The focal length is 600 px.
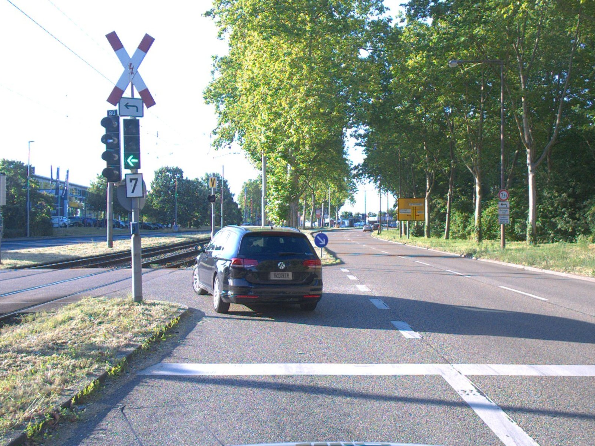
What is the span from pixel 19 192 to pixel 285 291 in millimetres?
65208

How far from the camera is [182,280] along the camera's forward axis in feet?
53.9

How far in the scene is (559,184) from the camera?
45762 millimetres

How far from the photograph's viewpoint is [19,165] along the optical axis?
67.8 meters

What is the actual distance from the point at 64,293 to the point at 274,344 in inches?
287

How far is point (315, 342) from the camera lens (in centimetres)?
780

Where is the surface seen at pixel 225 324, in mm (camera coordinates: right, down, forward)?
(-1097, 1479, 9225)

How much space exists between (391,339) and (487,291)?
7298mm

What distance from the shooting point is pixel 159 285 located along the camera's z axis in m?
14.9

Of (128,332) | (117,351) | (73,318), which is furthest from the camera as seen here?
(73,318)

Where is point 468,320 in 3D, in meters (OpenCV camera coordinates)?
(2.84, 1.53, 9.88)

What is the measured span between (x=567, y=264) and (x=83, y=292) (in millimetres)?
16534

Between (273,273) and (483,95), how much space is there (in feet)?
138

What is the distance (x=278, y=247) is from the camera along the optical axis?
9526 mm

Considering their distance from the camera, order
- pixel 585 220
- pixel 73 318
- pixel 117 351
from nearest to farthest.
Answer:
pixel 117 351 → pixel 73 318 → pixel 585 220

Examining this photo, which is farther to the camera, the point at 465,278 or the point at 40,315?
the point at 465,278

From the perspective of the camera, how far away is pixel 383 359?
6891 millimetres

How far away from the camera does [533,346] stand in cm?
769

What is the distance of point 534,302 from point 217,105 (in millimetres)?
46947

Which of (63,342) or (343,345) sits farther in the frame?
(343,345)

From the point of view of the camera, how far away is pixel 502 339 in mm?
8205

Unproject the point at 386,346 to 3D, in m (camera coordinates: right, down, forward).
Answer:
(1.14, 1.50, 7.64)

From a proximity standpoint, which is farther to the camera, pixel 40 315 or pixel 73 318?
pixel 40 315
